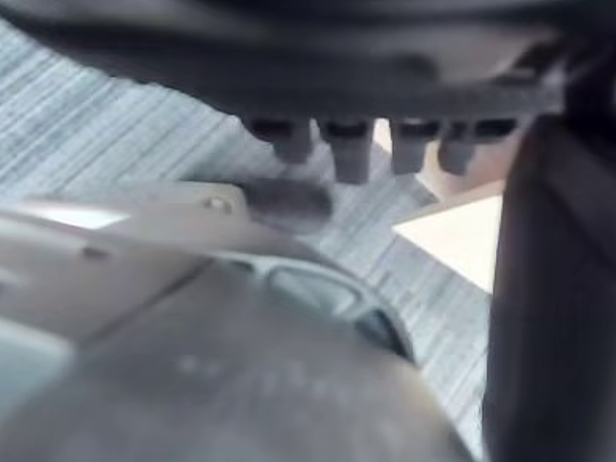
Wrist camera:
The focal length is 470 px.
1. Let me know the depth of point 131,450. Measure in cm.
About 7.1 centimeters.
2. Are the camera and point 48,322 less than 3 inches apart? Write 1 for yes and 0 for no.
0
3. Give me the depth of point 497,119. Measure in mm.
About 71 millimeters.
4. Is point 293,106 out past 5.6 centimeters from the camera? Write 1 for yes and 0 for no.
1
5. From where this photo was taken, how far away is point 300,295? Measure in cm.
About 14.8 centimeters.
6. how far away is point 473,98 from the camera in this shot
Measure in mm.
About 61 millimeters.
